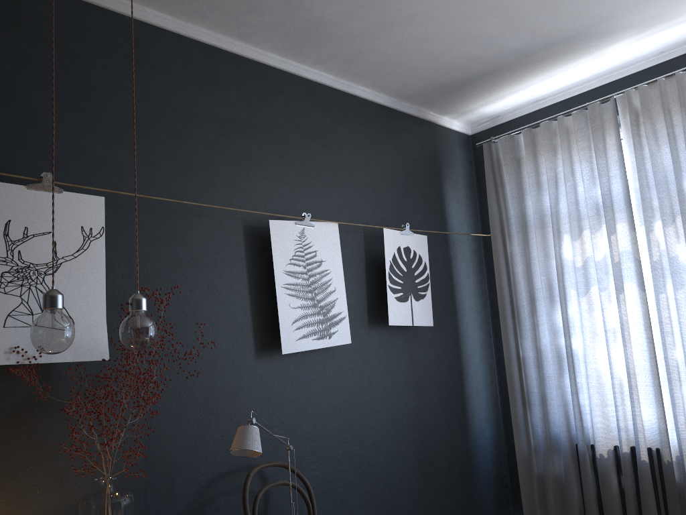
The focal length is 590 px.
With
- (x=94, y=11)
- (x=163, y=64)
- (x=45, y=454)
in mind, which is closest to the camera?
(x=45, y=454)

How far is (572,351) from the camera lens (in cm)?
366

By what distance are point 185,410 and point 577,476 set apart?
7.99 feet

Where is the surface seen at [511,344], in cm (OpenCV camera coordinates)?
(112, 51, 395)

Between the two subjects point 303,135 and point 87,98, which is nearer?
point 87,98

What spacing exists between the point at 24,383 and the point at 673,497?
126 inches

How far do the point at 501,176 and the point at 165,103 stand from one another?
2355 mm

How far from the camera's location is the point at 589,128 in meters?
3.67

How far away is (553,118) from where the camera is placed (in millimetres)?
3795

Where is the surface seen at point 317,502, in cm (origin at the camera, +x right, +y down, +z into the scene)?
(-13, 117, 296)

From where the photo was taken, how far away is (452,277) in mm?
4040

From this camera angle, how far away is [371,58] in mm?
3317

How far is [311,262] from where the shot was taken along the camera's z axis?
3060mm

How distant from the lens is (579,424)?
357cm

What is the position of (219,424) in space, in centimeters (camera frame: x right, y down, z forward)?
(-55, 70, 266)

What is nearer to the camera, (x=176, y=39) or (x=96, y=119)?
(x=96, y=119)

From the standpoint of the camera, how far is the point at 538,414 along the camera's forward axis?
377 cm

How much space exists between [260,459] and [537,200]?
2374 millimetres

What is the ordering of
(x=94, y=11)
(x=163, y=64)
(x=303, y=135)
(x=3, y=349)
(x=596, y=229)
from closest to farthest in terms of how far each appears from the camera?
(x=3, y=349) < (x=94, y=11) < (x=163, y=64) < (x=303, y=135) < (x=596, y=229)

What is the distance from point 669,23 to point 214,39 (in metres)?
2.41

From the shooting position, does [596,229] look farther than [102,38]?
Yes

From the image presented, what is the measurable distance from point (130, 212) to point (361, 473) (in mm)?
1800

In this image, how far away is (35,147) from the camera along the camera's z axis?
7.57ft
